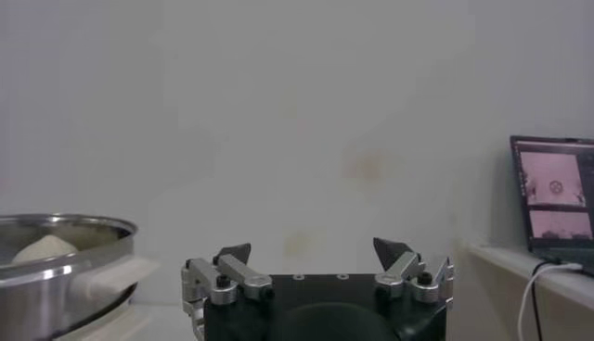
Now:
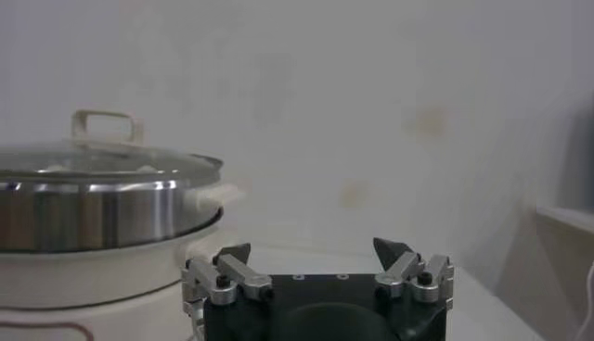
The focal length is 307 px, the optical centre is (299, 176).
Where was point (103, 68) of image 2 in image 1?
[22, 119]
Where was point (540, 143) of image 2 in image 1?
[468, 187]
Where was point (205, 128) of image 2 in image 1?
[138, 182]
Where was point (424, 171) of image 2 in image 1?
[364, 219]
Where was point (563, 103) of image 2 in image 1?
[483, 150]
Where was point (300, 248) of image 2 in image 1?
hidden
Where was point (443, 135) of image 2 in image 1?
[379, 183]
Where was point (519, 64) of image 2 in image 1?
[442, 115]
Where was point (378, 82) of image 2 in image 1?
[315, 133]
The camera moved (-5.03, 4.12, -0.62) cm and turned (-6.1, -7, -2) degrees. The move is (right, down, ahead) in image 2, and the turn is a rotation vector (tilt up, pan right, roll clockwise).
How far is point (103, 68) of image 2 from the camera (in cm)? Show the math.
Same point in image 1: (22, 119)
Lens distortion: small
Corrected for the turn = (22, 119) rotated by (6.1, 7, 2) degrees = (80, 83)
Shift in x = 80 - 103 = -23 px
Pixels from centre = 80 - 299 = -219 px
Depth = (focal length * move right - pixels from centre * move ahead) / shift = (307 * (-5.03) - (-219) * (-0.62)) / (-23) = (-1544.21 - 135.78) / (-23) = -1679.99 / (-23) = 73.0 cm
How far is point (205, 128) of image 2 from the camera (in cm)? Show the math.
Same point in image 1: (138, 182)
Lens distortion: small
Corrected for the turn = (138, 182) rotated by (6.1, 7, 2) degrees = (183, 145)
Shift in x = 183 - 205 = -22 px
Pixels from centre = 183 - 299 = -116 px
Depth = (focal length * move right - pixels from centre * move ahead) / shift = (307 * (-5.03) - (-116) * (-0.62)) / (-22) = (-1544.21 - 71.92) / (-22) = -1616.13 / (-22) = 73.5 cm
